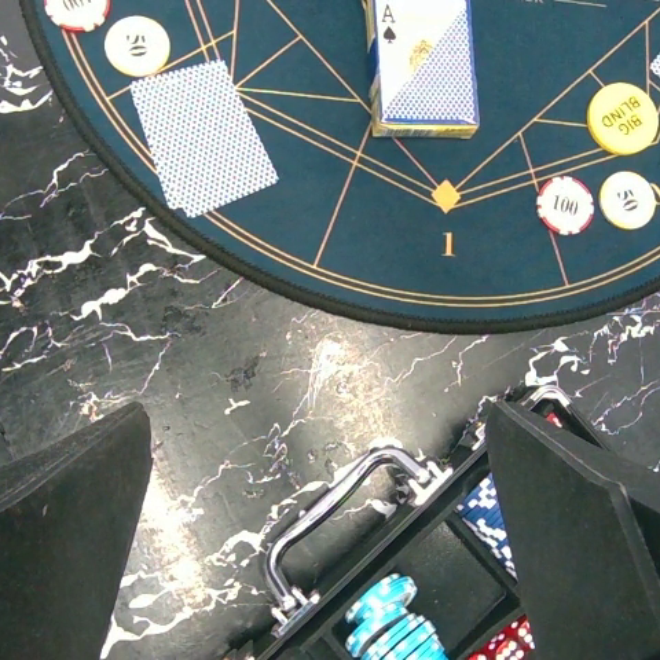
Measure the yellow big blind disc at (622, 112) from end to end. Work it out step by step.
True size: about 5.0 cm
Edge pixels: (622, 83), (622, 154)
Size in pixels = 154 - 83 = 71 px
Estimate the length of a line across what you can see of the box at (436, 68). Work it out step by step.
True size: about 6.7 cm
Edge pixels: (370, 72), (473, 66)
Size in pixels = sqrt((473 - 370)^2 + (72 - 66)^2) = 103 px
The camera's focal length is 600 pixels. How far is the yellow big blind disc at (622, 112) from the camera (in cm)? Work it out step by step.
Distance = focal length * true size / size in pixels = 600 * 5.0 / 71 = 42.3 cm
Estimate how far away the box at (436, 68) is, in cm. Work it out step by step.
Distance = focal length * true size / size in pixels = 600 * 6.7 / 103 = 39.0 cm
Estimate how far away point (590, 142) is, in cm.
40.8
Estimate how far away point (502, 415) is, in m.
0.136
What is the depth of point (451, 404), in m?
0.384
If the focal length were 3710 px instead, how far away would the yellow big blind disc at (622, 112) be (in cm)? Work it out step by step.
Distance = focal length * true size / size in pixels = 3710 * 5.0 / 71 = 261.3 cm
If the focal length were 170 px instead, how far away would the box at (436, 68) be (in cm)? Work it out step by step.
Distance = focal length * true size / size in pixels = 170 * 6.7 / 103 = 11.1 cm
